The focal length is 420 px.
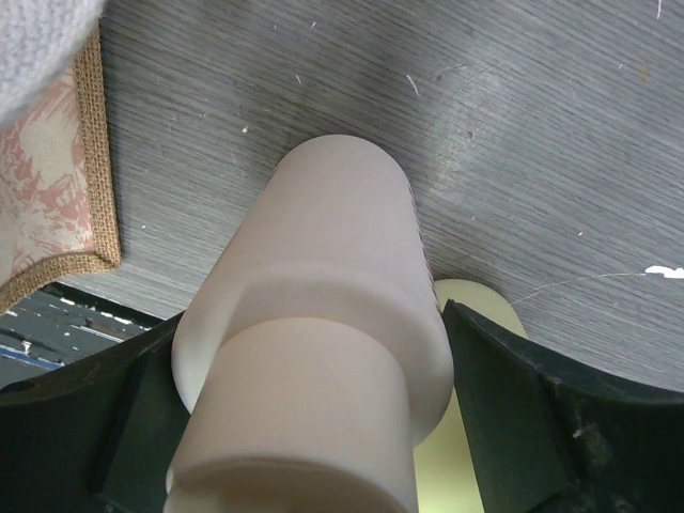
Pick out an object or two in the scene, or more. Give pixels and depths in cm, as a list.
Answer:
- wide cream cap (322, 354): 8.3 cm

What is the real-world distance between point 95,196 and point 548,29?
215 millimetres

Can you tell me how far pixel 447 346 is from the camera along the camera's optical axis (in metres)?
0.101

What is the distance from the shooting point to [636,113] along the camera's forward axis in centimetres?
17.8

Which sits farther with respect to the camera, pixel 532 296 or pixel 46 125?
pixel 532 296

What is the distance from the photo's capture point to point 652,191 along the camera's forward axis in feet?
0.640

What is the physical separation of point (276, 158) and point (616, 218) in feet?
0.548

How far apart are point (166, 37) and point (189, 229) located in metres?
0.089

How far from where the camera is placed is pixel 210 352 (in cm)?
9.8

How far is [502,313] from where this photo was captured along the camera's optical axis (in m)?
0.215

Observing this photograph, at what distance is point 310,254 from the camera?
9.7 cm

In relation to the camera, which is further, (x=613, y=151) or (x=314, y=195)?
(x=613, y=151)

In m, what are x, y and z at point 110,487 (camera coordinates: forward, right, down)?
(0.081, -0.044, 0.044)

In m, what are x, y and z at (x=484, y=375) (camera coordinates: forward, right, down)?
(0.110, 0.039, 0.030)

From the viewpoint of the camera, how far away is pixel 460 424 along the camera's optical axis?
15.9cm

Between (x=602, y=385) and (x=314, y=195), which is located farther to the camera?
(x=314, y=195)

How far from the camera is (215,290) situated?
96 millimetres
